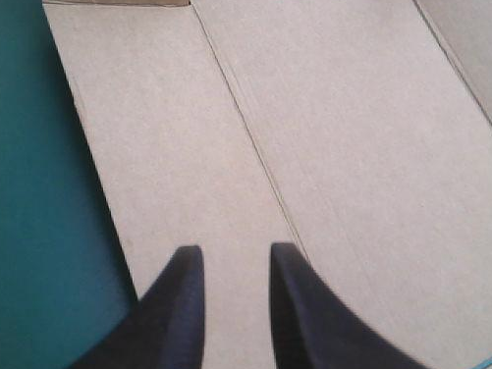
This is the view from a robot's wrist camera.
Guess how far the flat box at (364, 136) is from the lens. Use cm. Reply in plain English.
Around 32.0 centimetres.
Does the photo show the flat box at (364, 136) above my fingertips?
Yes.
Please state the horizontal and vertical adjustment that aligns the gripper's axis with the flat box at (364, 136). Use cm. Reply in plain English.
You'd move 8.7 centimetres right and 3.2 centimetres down.
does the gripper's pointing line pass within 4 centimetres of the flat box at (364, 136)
no
